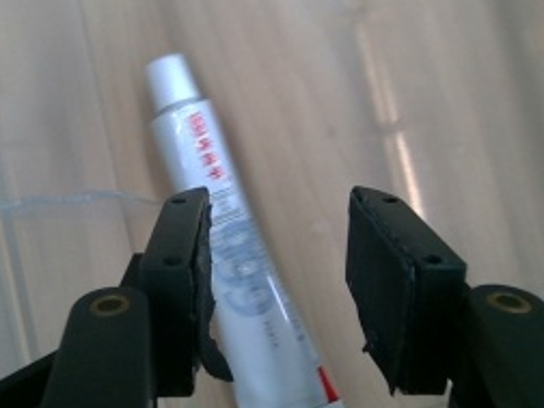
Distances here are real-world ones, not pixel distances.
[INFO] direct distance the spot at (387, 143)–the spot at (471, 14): 2.3 inches
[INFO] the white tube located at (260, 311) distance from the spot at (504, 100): 4.6 inches
